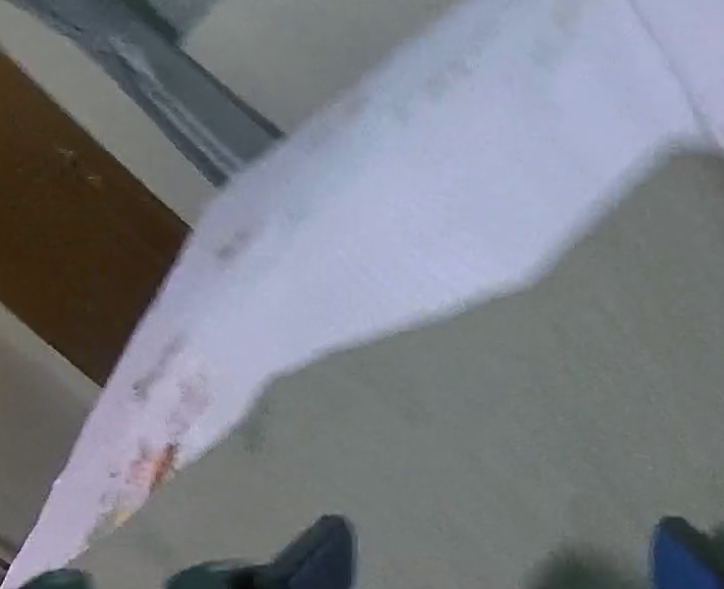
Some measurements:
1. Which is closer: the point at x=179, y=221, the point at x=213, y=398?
The point at x=213, y=398.
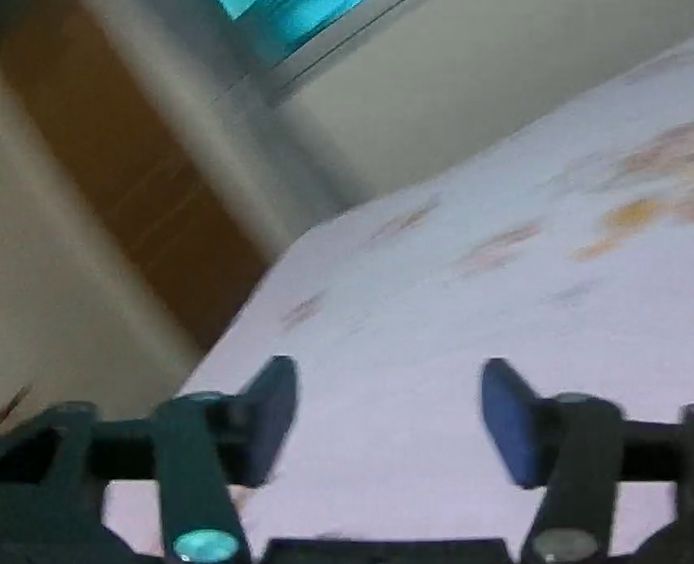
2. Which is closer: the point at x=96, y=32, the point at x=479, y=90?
The point at x=479, y=90.
